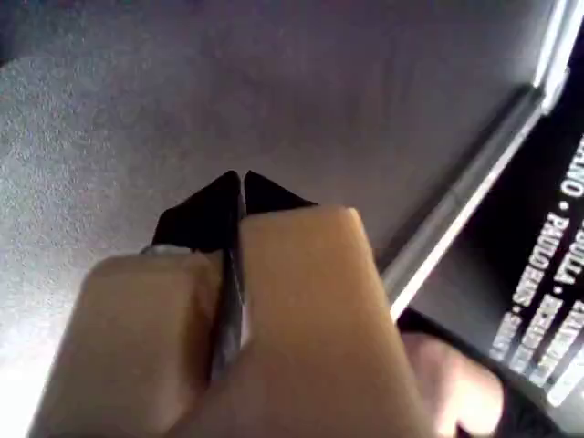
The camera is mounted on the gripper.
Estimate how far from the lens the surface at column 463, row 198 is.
approximately 45.3 cm
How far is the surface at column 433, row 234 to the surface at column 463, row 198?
approximately 5.0 cm
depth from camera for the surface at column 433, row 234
approximately 43.9 cm
